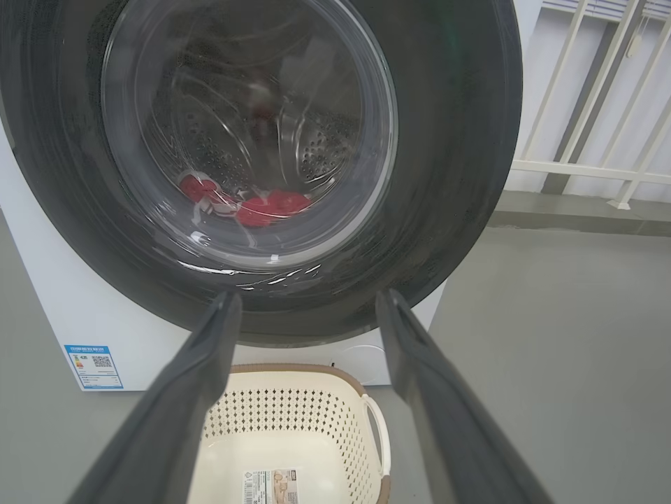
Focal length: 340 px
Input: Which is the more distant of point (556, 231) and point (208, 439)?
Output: point (556, 231)
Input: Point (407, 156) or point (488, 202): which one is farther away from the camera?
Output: point (407, 156)
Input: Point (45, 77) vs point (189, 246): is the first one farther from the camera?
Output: no
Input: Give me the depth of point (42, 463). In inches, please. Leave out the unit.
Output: 18.8
